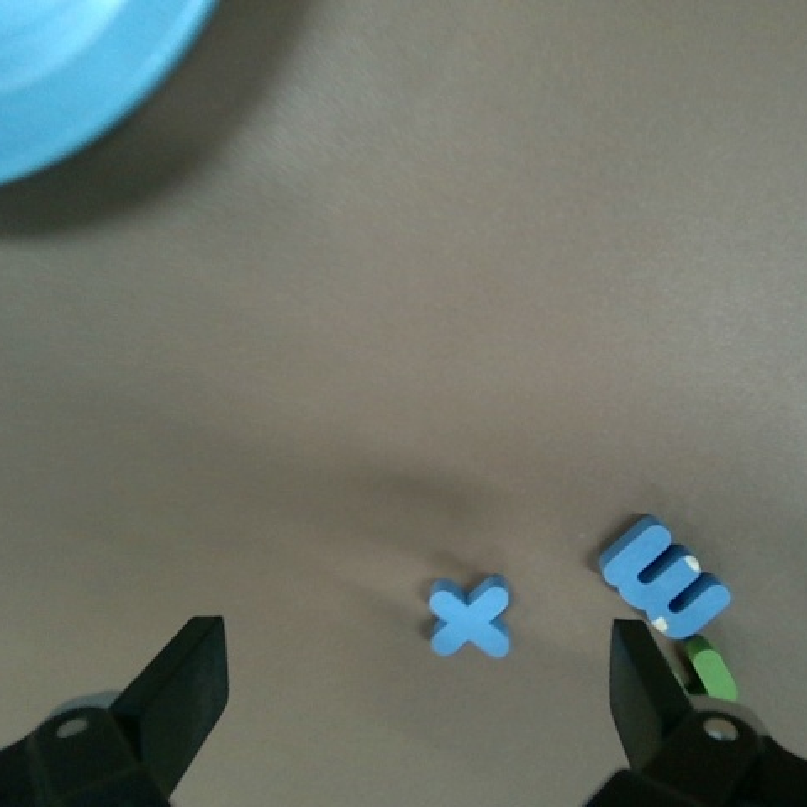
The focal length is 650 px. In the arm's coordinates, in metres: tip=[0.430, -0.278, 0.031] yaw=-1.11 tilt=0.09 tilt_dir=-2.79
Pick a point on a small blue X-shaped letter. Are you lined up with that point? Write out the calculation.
Small blue X-shaped letter: pixel (466, 617)
Where the gripper would land: (427, 586)
Error right in the image: about 0.013 m
Error up in the image: about -0.008 m
Image right, in the arm's axes = (cos(yaw), sin(yaw)) = (cos(-1.11), sin(-1.11)) = (0.445, -0.896)
Image up, in the arm's axes = (-sin(yaw), cos(yaw)) = (0.896, 0.445)
Move = error right * image right + error up * image up = 0.013 * (0.445, -0.896) + (-0.008) * (0.896, 0.445) = (-0.001, -0.015) m
Goal = tip + move = (0.430, -0.278) + (-0.001, -0.015) = (0.429, -0.293) m
Distance to move = sqrt((-0.001)^2 + (-0.015)^2) = 0.015 m
Lined up (within 0.02 m)? 0.015 < 0.02, so yes
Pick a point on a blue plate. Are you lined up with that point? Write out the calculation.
Blue plate: pixel (22, 79)
Where the gripper would land: (427, 586)
Error right in the image: about -0.097 m
Error up in the image: about 0.146 m
Image right, in the arm's axes = (cos(yaw), sin(yaw)) = (cos(-1.11), sin(-1.11)) = (0.445, -0.896)
Image up, in the arm's axes = (-sin(yaw), cos(yaw)) = (0.896, 0.445)
Move = error right * image right + error up * image up = -0.097 * (0.445, -0.896) + 0.146 * (0.896, 0.445) = (0.088, 0.152) m
Goal = tip + move = (0.430, -0.278) + (0.088, 0.152) = (0.518, -0.126) m
Distance to move = sqrt(0.088^2 + 0.152^2) = 0.176 m
Lined up (within 0.02 m)? 0.176 >= 0.02, so no
